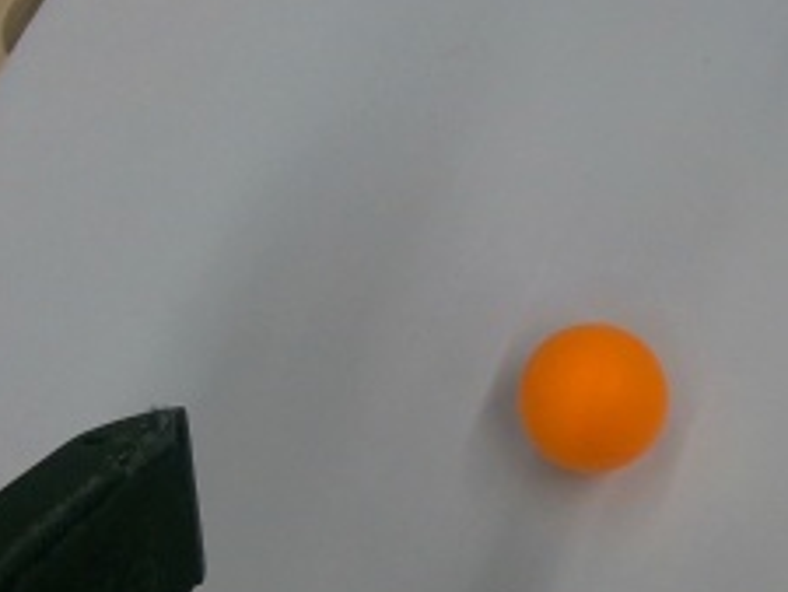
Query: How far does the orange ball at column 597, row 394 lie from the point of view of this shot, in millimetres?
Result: 196 mm from the camera.
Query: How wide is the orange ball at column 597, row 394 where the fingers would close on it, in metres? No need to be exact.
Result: 0.04 m
